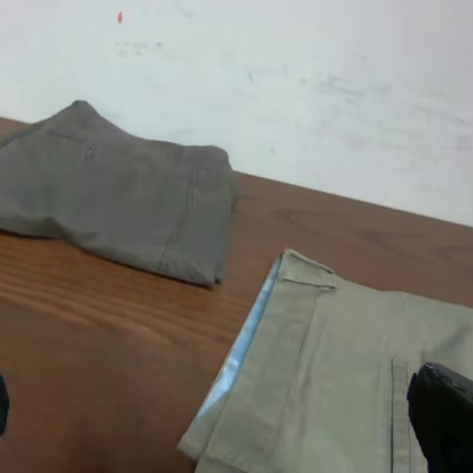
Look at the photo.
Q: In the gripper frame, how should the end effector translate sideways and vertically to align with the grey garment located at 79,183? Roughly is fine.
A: left by 126 millimeters; down by 63 millimeters
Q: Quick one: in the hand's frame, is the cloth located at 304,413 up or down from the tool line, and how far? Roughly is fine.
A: down by 164 millimeters
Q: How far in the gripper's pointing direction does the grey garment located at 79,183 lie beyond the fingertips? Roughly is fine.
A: 325 millimeters
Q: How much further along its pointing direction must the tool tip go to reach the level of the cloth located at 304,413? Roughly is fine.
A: 138 millimeters
